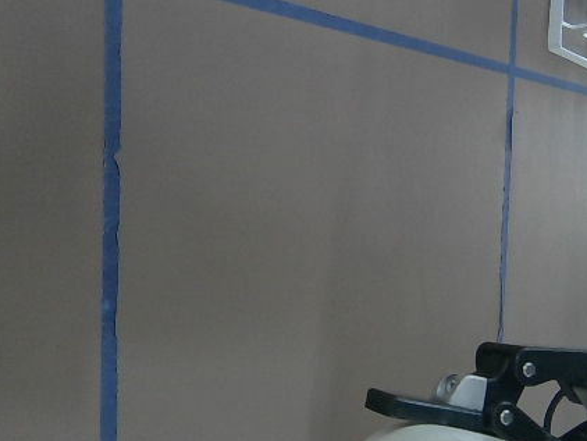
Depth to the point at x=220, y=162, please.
Roughly 38 cm.
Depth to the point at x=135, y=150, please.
Roughly 35 cm.
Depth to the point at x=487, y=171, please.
Roughly 50 cm.
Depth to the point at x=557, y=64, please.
Roughly 54 cm.
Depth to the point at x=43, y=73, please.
Roughly 33 cm.
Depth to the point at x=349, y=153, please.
Roughly 43 cm.
